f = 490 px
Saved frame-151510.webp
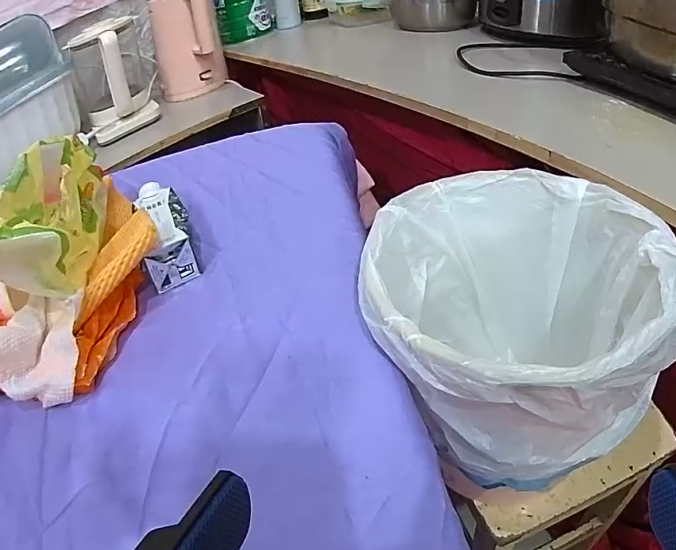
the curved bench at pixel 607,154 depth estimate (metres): 0.437
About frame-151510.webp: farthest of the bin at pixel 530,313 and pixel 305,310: bin at pixel 530,313
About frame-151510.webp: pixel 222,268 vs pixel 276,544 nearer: pixel 276,544
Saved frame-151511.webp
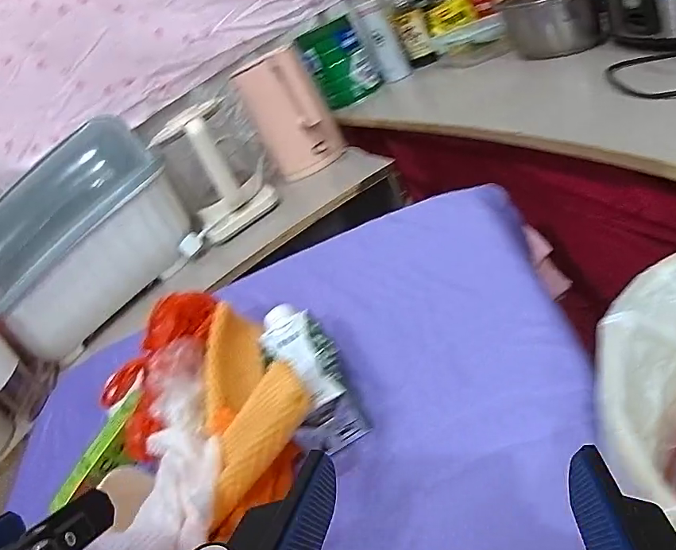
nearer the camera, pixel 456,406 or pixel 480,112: pixel 456,406
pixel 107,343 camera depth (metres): 0.772
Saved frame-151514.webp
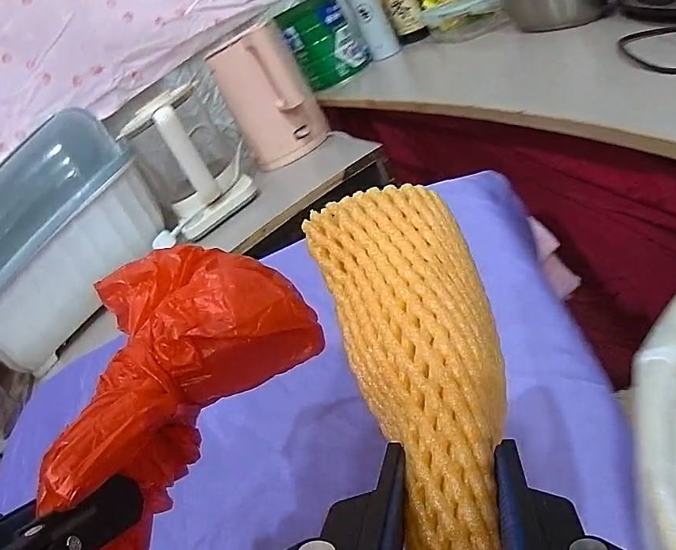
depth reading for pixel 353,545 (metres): 0.078
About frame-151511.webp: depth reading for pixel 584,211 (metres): 0.575
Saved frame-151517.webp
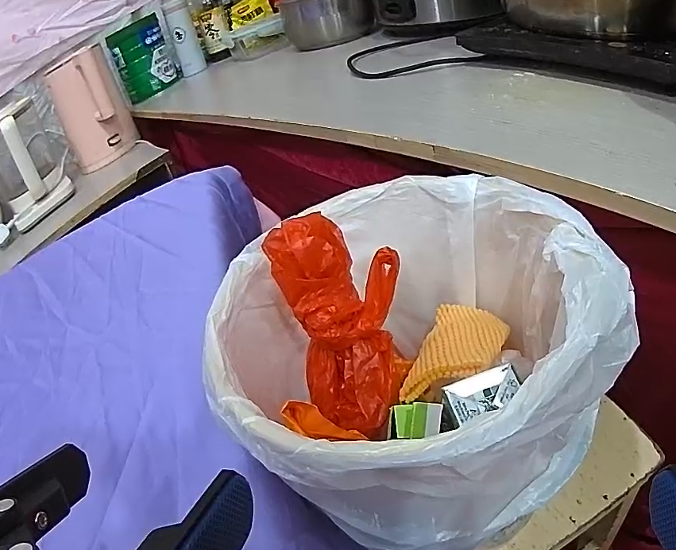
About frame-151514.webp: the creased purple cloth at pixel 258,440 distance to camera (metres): 0.318
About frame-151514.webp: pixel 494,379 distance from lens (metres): 0.125
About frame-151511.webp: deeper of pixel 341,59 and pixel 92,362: pixel 341,59
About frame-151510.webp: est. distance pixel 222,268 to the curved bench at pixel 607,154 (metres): 0.391
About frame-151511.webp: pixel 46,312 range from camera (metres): 0.738
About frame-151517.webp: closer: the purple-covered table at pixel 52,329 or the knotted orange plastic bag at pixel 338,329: knotted orange plastic bag
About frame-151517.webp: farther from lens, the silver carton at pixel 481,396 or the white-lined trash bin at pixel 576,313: silver carton
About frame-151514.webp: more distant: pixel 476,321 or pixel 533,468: pixel 533,468
